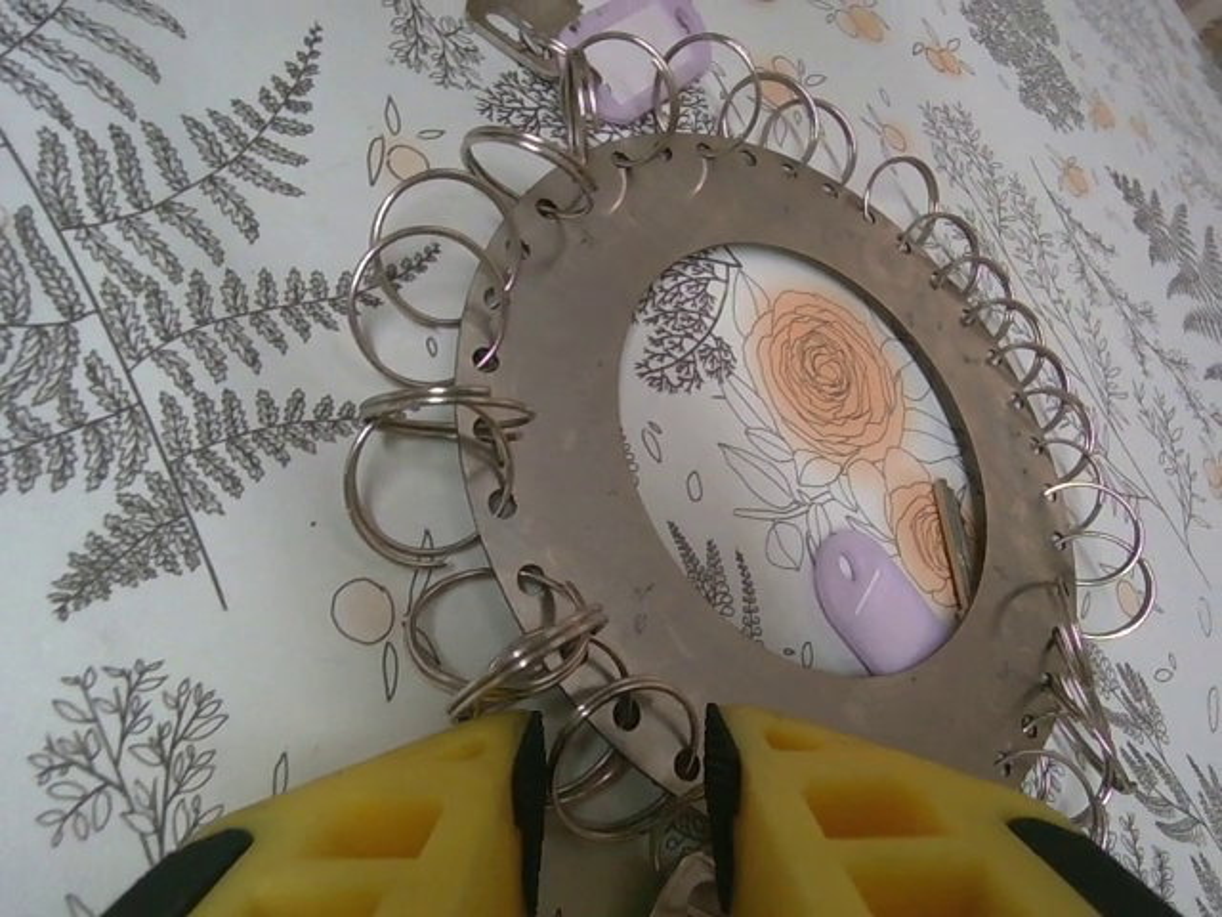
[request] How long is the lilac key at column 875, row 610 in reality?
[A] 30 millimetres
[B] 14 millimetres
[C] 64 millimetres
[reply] A
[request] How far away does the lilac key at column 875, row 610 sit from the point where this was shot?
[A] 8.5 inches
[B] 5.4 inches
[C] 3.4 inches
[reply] B
